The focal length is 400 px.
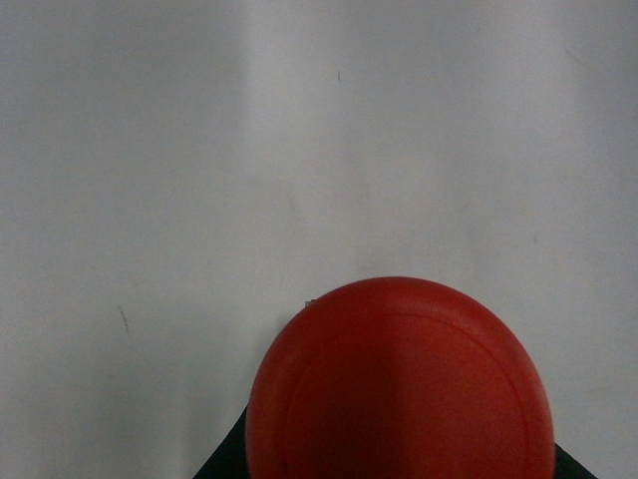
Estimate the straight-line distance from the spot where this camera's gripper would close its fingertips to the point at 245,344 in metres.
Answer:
0.041

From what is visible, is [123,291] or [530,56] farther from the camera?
[530,56]

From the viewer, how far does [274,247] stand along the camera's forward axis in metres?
0.129

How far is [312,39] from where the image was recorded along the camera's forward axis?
0.149 m

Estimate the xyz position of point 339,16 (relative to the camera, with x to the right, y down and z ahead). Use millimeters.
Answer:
(5, -88, 152)

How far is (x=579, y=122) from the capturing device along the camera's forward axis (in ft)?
0.487

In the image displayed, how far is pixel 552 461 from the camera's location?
2.31 inches

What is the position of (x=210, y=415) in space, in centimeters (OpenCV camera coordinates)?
(-3.5, 4.9, 11.9)

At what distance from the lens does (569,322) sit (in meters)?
0.129

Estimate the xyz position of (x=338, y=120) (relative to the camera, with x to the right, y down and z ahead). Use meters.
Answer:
(0.004, -0.046, 0.142)

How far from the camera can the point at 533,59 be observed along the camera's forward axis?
6.03 inches

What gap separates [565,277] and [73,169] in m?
0.168

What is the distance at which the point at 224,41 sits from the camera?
147 millimetres

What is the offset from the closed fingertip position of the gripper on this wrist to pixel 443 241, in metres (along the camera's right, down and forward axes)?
(0.030, -0.025, 0.033)

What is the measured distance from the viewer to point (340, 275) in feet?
0.399

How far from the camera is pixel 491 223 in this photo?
136 mm

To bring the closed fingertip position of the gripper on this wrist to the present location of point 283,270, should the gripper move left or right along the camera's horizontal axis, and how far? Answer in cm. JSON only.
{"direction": "left", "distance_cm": 2.2}

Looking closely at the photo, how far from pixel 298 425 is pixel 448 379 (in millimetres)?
19

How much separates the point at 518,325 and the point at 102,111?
15.8 cm

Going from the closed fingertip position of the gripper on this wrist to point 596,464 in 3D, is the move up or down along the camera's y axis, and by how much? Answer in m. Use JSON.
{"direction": "down", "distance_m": 0.032}

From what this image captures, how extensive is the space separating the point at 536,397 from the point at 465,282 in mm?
53

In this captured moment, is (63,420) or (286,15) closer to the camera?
(63,420)

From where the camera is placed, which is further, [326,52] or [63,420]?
[326,52]

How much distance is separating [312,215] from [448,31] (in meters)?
0.092

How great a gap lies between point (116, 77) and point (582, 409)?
19.0 cm
